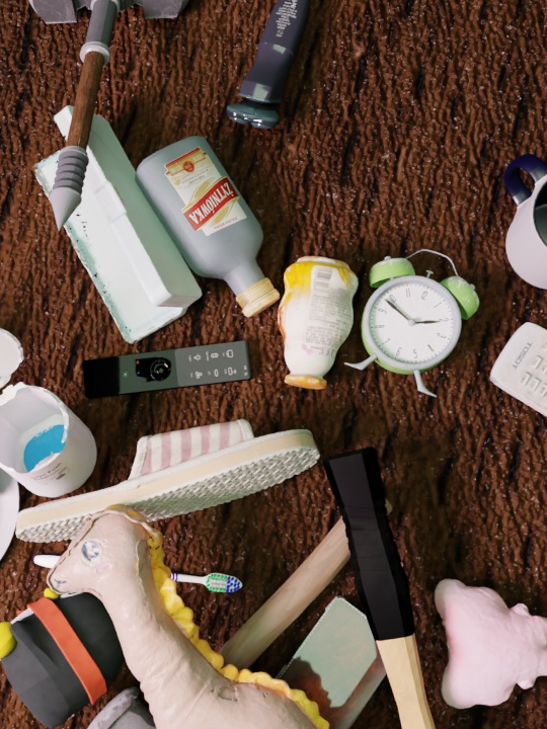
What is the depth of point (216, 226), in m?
0.789
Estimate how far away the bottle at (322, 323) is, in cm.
78.8
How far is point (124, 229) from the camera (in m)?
0.788
